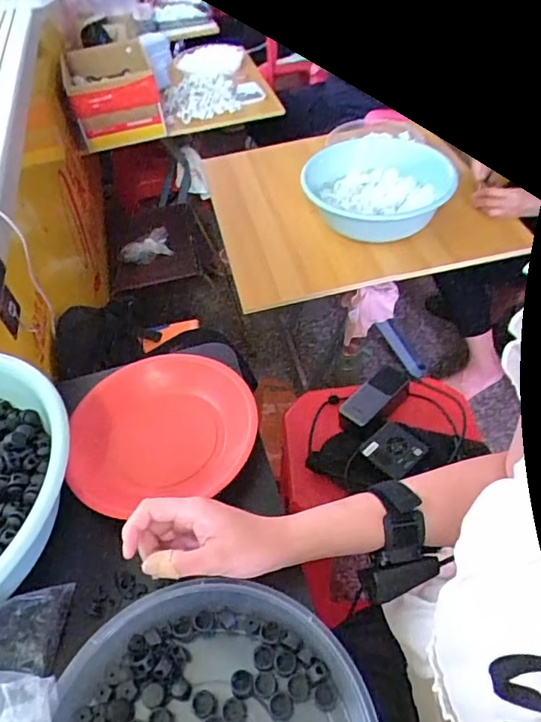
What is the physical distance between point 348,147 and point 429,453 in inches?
32.11

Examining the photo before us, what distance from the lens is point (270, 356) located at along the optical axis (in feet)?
5.951

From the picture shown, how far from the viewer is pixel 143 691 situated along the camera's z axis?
0.404m

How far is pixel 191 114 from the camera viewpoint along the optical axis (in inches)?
71.08

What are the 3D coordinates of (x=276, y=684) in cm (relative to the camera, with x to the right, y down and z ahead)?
(0.4, 24.3, 40.1)

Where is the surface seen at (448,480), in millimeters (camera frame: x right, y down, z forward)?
(163, 109, 487)

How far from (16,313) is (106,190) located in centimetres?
157.3

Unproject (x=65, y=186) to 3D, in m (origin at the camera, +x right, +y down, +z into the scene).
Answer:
(-0.497, -0.422, 1.292)

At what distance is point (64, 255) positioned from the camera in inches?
55.77

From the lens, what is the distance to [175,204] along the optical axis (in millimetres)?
2053

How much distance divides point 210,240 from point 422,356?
116.3cm

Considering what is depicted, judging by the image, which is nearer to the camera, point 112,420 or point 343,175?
point 112,420

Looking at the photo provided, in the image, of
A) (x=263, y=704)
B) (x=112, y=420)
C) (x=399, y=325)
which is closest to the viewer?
(x=263, y=704)

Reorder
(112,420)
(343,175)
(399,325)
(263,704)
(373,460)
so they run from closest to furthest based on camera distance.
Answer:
(263,704)
(112,420)
(373,460)
(343,175)
(399,325)

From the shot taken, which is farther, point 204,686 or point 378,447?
point 378,447

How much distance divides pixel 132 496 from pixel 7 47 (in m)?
0.945

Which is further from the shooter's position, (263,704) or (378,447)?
(378,447)

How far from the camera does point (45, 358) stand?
749mm

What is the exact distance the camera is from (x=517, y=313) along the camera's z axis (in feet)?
5.544

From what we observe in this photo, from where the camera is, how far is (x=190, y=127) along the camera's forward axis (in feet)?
5.840

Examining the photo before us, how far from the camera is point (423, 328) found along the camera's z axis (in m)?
1.778

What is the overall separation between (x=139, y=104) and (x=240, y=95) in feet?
1.427

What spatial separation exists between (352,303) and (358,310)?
2.6 cm
